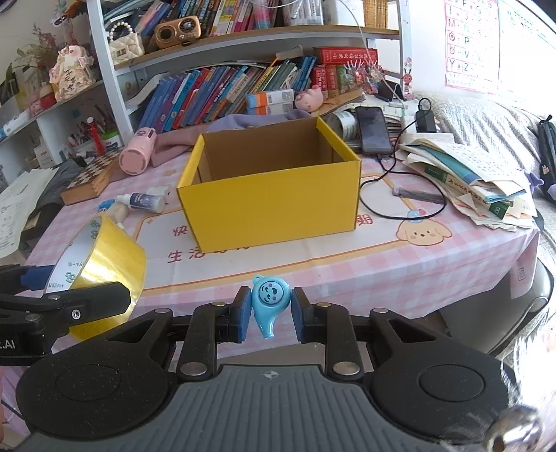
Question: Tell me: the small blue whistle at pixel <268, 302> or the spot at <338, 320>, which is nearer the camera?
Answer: spot at <338, 320>

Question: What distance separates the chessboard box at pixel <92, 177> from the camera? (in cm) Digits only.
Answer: 60.9

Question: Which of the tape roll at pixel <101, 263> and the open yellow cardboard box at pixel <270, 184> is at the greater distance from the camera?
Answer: open yellow cardboard box

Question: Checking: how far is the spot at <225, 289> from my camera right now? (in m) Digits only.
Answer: 0.338

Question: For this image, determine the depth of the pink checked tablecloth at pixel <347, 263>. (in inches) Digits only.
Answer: 13.6

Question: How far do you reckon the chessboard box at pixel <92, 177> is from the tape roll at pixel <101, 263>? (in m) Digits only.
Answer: 0.661

